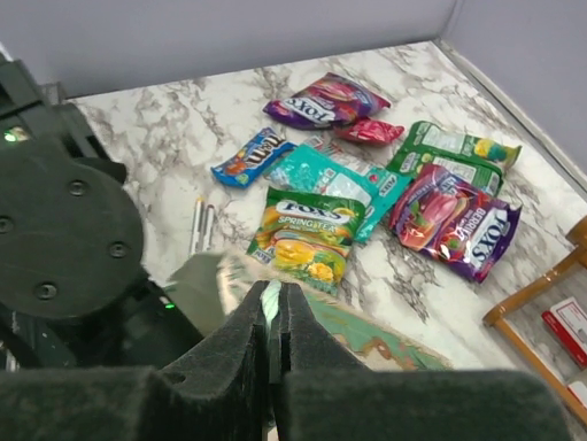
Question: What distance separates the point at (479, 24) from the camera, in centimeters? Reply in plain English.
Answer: Measured from the camera, the point at (479, 24) is 84.3 centimeters away.

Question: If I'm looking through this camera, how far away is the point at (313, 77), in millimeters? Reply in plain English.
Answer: The point at (313, 77) sits 818 millimeters from the camera.

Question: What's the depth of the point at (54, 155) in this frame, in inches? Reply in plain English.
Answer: From the lens, the point at (54, 155) is about 6.4 inches away.

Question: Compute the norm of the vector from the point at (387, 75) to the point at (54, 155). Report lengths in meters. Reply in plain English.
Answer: The real-world distance between the point at (387, 75) and the point at (54, 155) is approximately 0.759 meters.

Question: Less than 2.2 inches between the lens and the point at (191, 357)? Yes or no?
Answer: no

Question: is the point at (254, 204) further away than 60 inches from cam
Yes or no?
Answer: no

